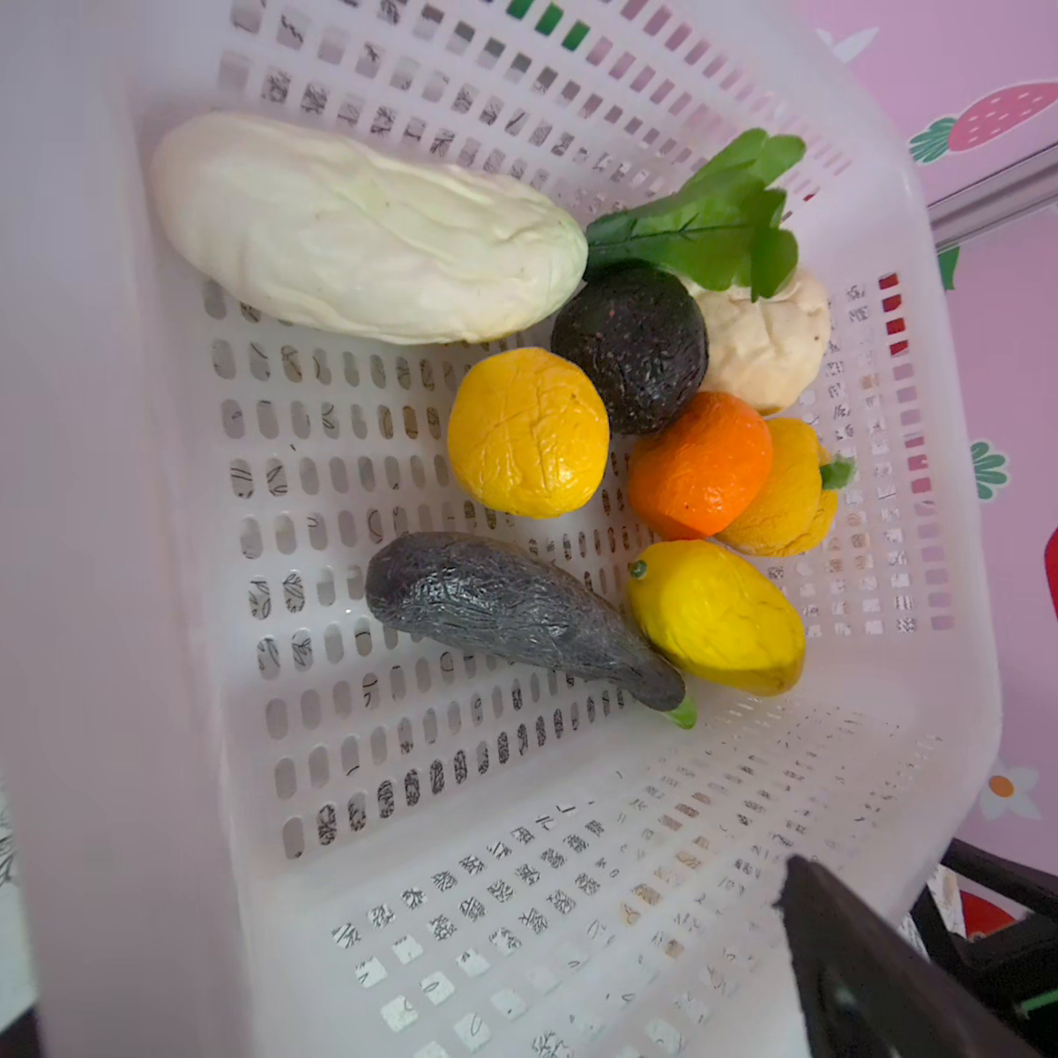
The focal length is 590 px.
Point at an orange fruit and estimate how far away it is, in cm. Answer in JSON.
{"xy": [702, 465], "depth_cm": 22.7}
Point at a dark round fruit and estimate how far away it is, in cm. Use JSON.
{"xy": [631, 328], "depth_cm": 20.7}
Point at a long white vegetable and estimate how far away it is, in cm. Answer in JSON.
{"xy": [367, 244], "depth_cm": 15.2}
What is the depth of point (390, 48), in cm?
14.9
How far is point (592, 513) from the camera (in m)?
0.25
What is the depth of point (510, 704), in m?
0.22
